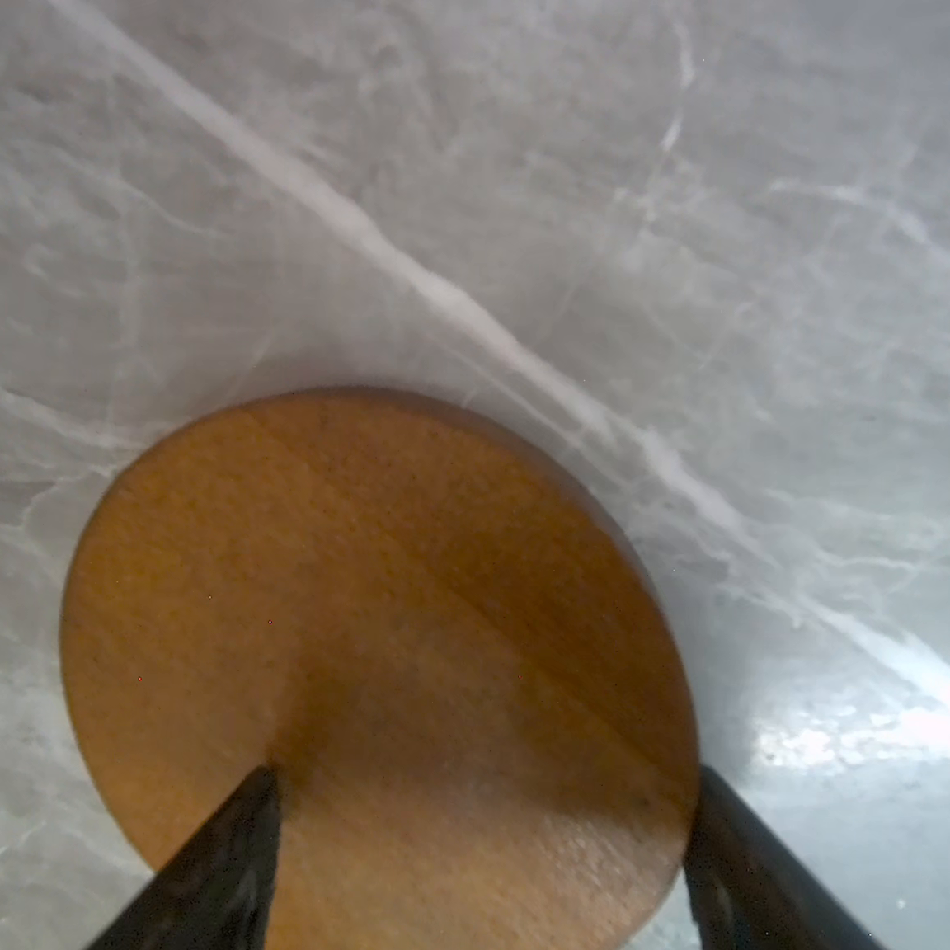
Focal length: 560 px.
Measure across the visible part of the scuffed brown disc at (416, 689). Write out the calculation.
Actual size ~ 10.4 cm
Opposite edges: (67, 694), (686, 686)
Size in pixels = sqrt((686 - 67)**2 + (694 - 686)**2) = 619 px
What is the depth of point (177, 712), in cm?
9.4
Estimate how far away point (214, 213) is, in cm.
8.5
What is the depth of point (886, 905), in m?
0.095
